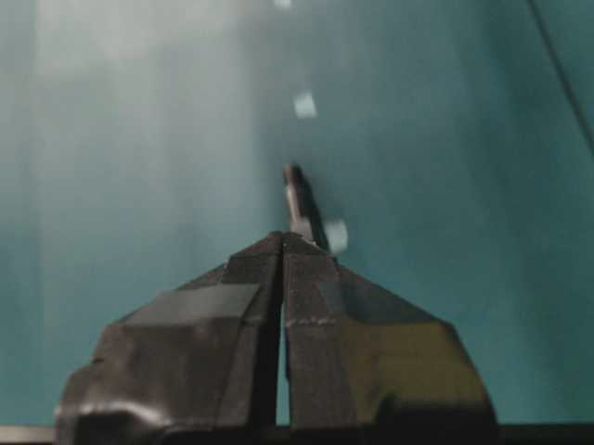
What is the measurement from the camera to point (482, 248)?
32.8cm

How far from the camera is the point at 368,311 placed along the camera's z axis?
89 mm

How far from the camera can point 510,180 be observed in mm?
336

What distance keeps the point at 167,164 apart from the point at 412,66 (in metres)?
0.17

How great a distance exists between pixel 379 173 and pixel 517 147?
0.08m

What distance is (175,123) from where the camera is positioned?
39.3 centimetres

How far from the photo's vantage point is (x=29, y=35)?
1.451 feet

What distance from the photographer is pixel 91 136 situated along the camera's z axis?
0.40 metres

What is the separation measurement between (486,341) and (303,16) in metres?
0.24

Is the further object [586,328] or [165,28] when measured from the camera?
[165,28]

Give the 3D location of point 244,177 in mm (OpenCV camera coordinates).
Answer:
(-30, -33, 370)

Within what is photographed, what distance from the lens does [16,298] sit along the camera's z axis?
1.243ft

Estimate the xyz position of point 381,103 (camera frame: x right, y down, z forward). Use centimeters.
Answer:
(5.4, -7.8, 36.7)

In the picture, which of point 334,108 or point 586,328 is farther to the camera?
point 334,108

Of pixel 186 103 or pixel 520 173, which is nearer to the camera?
pixel 520 173

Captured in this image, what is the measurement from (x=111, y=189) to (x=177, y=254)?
0.220 ft

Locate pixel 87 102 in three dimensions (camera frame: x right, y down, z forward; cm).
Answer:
(-14.1, -8.8, 41.3)

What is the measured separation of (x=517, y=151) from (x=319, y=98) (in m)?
0.12

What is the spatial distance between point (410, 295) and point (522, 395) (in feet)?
0.24

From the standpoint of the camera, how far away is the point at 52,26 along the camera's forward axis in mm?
440

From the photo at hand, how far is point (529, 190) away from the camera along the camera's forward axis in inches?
13.08
